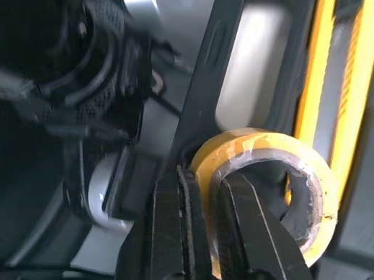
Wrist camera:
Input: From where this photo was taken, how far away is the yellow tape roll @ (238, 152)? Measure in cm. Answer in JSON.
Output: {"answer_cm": 8.8}
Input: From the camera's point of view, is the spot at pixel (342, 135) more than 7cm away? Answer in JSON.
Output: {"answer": true}
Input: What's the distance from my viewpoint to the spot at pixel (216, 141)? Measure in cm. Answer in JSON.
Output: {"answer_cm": 9.6}
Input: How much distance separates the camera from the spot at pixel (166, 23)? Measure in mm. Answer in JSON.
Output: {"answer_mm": 338}
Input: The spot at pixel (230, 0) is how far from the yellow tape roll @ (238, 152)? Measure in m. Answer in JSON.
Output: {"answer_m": 0.098}
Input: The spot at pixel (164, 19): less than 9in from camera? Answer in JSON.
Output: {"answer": false}
